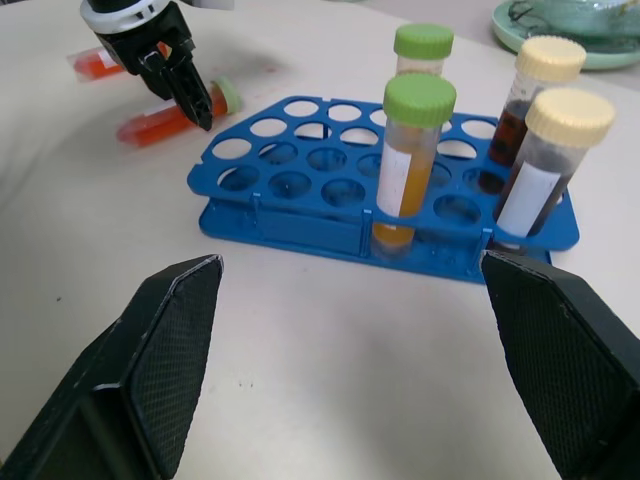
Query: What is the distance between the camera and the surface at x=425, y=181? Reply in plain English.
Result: In this image, the depth of the surface at x=425, y=181 is roughly 0.215 m.
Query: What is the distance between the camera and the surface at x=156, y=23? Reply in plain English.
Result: In this image, the depth of the surface at x=156, y=23 is roughly 0.283 m.
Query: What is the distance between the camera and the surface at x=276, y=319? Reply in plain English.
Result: In this image, the depth of the surface at x=276, y=319 is roughly 0.238 m.
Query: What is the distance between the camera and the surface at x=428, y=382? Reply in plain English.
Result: In this image, the depth of the surface at x=428, y=382 is roughly 0.209 m.
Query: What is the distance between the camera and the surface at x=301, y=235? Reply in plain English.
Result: In this image, the depth of the surface at x=301, y=235 is roughly 0.259 m.
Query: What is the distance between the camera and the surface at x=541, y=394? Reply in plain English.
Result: In this image, the depth of the surface at x=541, y=394 is roughly 0.075 m.
